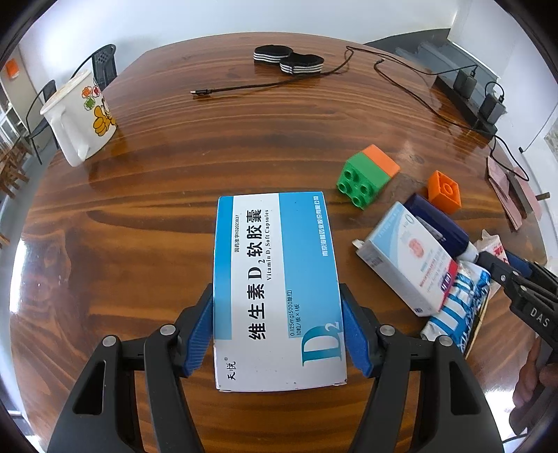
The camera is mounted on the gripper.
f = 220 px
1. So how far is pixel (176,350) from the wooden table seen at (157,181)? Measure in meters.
0.152m
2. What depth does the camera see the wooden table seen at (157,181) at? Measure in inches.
6.6in
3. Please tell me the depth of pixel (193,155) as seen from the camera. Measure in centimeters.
18.0cm
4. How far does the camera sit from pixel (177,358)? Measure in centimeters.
6.2cm
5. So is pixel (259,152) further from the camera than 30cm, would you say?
no
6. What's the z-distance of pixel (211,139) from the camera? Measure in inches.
7.5in
